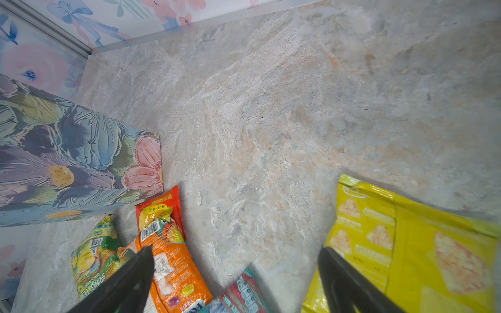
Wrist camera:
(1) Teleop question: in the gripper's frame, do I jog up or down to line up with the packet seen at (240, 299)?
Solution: down
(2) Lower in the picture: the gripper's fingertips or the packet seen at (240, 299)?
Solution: the packet seen at (240, 299)
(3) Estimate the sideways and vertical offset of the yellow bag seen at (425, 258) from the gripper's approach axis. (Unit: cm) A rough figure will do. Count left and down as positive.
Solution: -17, 6
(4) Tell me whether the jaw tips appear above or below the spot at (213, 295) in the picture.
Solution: above
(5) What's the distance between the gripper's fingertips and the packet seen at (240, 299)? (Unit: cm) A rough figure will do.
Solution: 17
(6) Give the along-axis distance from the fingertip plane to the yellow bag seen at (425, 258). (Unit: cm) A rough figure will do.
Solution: 4
